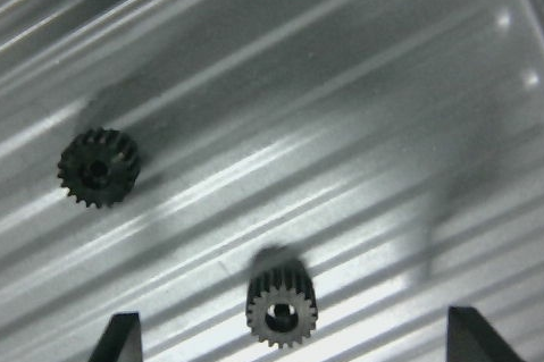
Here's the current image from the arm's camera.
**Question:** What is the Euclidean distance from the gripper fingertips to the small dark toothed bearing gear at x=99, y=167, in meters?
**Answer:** approx 0.074 m

